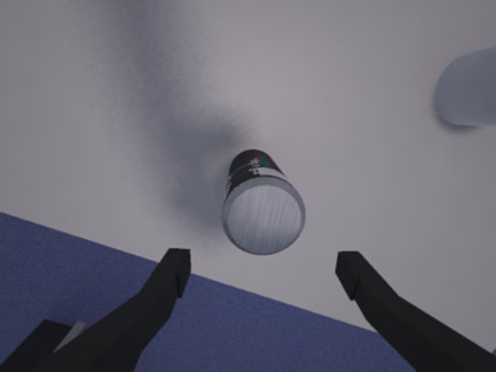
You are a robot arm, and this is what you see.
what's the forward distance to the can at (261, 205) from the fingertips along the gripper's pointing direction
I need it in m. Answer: Roughly 0.031 metres ahead of the tips.
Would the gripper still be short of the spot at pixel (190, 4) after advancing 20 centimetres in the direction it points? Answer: No
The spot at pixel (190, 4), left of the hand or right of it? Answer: Left, judging by the image.
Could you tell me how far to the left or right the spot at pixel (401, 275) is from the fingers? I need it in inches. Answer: Best guess: 7.8 inches right.
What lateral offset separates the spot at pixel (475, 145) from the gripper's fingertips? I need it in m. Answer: Around 0.253 metres right.
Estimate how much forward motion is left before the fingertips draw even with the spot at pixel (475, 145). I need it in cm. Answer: Something like 17.4 centimetres.
